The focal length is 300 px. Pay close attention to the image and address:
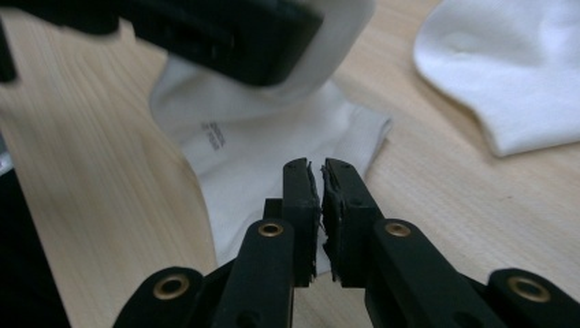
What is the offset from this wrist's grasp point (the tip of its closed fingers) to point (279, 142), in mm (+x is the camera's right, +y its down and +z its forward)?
(-13, -15, 15)

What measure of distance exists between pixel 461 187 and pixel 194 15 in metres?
0.11

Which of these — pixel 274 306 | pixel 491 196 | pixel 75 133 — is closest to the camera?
pixel 274 306

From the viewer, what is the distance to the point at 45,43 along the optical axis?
8.73 inches

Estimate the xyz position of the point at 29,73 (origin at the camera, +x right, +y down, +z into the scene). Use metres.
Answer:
(-0.183, -0.064, 0.208)

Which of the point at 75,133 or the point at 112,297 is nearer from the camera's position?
the point at 112,297

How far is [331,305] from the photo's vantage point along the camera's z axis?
0.11 m

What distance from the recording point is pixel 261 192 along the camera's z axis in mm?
111

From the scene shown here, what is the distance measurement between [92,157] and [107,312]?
8.3cm

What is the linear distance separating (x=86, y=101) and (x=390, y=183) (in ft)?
0.60

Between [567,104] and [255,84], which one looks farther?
[567,104]

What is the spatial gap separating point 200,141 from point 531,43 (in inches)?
5.95

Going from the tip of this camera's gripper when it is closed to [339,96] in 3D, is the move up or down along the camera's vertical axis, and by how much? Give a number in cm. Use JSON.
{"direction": "up", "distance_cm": 4.0}

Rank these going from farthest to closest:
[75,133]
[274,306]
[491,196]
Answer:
1. [75,133]
2. [491,196]
3. [274,306]

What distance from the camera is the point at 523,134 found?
0.12 m

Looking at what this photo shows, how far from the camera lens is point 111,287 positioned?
0.13 meters

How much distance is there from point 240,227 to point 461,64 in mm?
123

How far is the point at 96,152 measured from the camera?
6.39 inches

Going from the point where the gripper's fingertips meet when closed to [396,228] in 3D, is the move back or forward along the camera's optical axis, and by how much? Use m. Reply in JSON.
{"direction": "back", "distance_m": 0.047}

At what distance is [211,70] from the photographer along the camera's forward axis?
7.9 cm

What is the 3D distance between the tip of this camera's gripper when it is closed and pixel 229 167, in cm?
3.8

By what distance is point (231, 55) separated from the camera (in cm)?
7.5

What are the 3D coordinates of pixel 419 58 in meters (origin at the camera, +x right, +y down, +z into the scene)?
(0.063, -0.051, 0.143)

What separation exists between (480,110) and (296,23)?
97 millimetres

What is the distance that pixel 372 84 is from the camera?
15.2 cm

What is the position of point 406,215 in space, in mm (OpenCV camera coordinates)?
(47, 21, 119)
